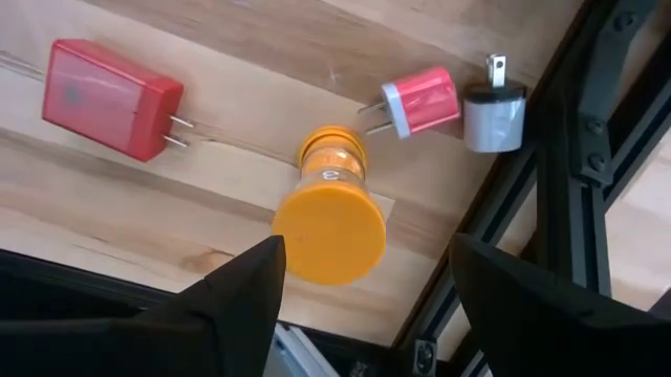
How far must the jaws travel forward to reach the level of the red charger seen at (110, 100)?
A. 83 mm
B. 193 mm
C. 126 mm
A
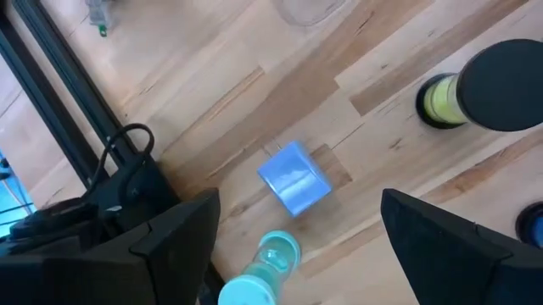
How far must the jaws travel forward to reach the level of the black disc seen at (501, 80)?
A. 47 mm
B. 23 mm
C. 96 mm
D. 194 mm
A
